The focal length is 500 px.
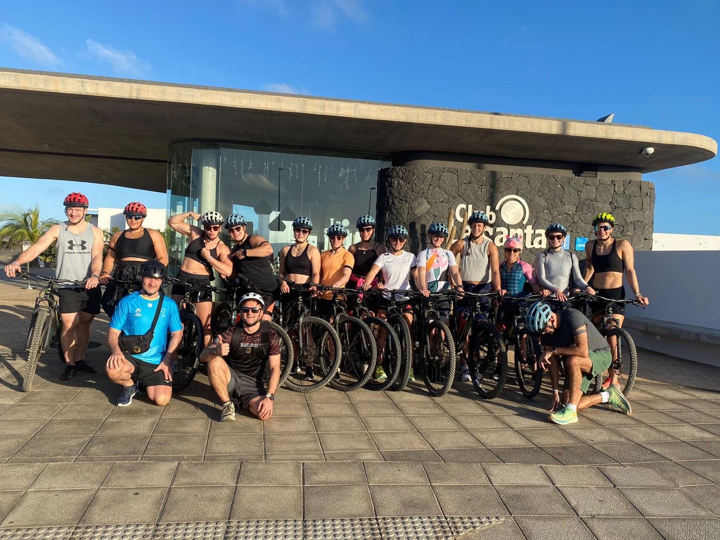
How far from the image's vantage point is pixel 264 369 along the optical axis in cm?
443

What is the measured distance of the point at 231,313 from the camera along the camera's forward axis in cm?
558

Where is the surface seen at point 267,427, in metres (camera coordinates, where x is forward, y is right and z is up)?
(4.03, -0.75, -1.27)

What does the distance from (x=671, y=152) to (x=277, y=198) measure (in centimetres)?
745

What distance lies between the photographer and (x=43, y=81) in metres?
7.11

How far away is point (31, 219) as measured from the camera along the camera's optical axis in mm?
25032

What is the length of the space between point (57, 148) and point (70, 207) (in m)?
7.59

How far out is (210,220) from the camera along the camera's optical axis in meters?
5.18

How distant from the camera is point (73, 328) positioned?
5.10 metres

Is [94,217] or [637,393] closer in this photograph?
[637,393]

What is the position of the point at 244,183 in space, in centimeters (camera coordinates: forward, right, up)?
(1005, -233, 173)

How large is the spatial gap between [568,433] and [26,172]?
1616cm

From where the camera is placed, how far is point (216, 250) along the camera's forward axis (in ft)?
17.8

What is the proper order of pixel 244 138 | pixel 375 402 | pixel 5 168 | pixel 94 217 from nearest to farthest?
pixel 375 402 → pixel 244 138 → pixel 5 168 → pixel 94 217

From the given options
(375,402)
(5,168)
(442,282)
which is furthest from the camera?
(5,168)

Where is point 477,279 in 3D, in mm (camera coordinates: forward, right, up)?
(5993, 1398, -110)

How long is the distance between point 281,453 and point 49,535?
147 cm

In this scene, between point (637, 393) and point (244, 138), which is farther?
point (244, 138)

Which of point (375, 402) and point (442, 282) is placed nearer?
point (375, 402)

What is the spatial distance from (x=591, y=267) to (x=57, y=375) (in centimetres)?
614

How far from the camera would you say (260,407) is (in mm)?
4122

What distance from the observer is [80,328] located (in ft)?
17.1

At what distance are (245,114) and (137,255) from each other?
3.85 metres
